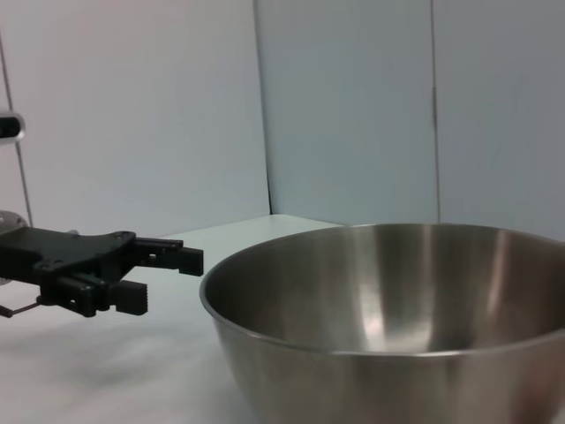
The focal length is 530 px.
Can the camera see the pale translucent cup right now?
No.
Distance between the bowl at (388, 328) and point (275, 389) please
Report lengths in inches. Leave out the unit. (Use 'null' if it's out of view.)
7
